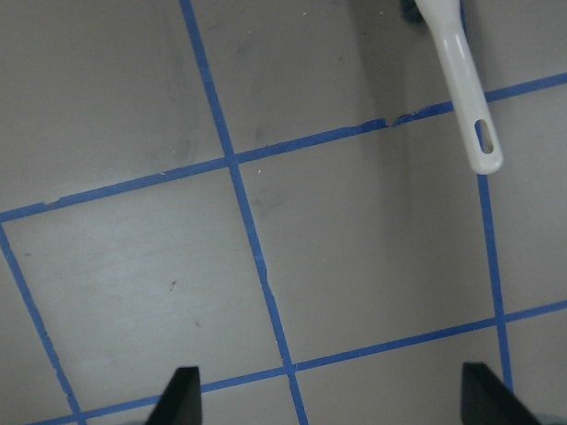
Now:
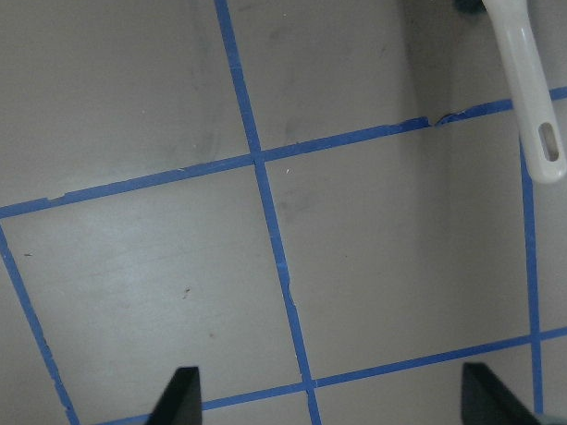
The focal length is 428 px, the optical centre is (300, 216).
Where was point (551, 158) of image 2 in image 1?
[488, 151]
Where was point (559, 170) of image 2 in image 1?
[495, 161]
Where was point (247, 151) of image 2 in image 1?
[222, 155]
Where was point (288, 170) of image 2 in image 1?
[259, 170]
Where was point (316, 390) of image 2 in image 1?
[297, 373]
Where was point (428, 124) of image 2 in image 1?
[386, 124]
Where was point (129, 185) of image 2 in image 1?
[117, 188]
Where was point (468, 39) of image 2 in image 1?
[418, 46]
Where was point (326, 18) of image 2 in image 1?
[288, 32]
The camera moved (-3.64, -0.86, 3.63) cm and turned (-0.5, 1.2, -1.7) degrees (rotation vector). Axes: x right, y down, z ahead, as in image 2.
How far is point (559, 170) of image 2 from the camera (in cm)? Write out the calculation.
Match in image 1: (495, 161)
Lens distortion: small
With the camera's turn undone = (495, 161) rotated by (0.5, -1.2, 1.7) degrees = (486, 163)
Disparity in x = 486 - 559 = -73 px
Pixels from centre = 486 - 300 = 186 px
Depth = (focal length * move right - pixels from centre * move ahead) / disparity = (428 * (-3.64) - 186 * 3.63) / (-73) = (-1557.92 - 675.18) / (-73) = -2233.1 / (-73) = 30.6 cm
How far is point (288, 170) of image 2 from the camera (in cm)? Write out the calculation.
Match in image 1: (259, 170)
Lens distortion: small
With the camera's turn undone = (259, 170) rotated by (0.5, -1.2, 1.7) degrees = (251, 165)
Disparity in x = 251 - 288 = -37 px
Pixels from centre = 251 - 300 = -49 px
Depth = (focal length * move right - pixels from centre * move ahead) / disparity = (428 * (-3.64) - (-49) * 3.63) / (-37) = (-1557.92 - (-177.87)) / (-37) = -1380.05 / (-37) = 37.3 cm
